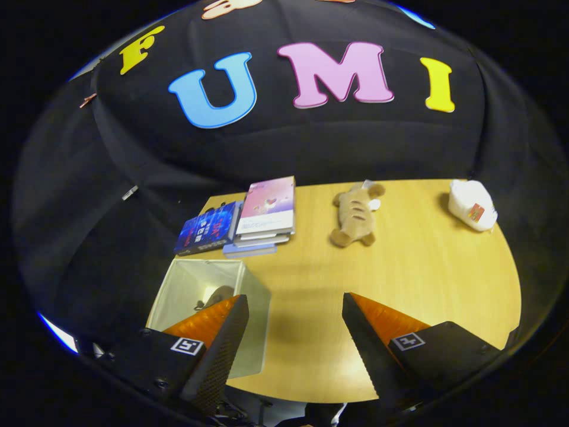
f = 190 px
[request] Compared with the spot at (289, 172), is the table near (433, 279) closer to the camera?
a) Yes
b) No
[reply] a
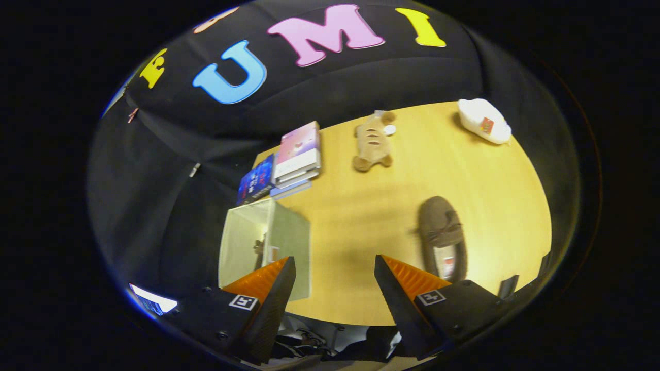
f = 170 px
[request] Compared with the bench near (361, 216), is the spot at (319, 163) closer to the camera?
a) Yes
b) No
[reply] b
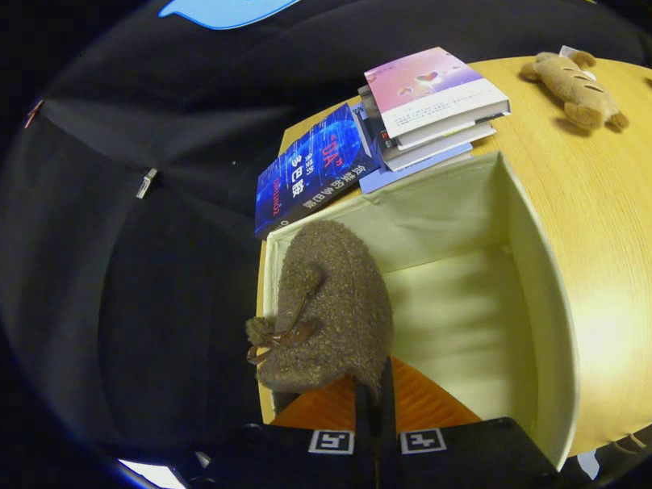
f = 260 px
[request] Compared with the spot at (520, 119), is the spot at (407, 442) closer to the camera?
a) Yes
b) No
[reply] a
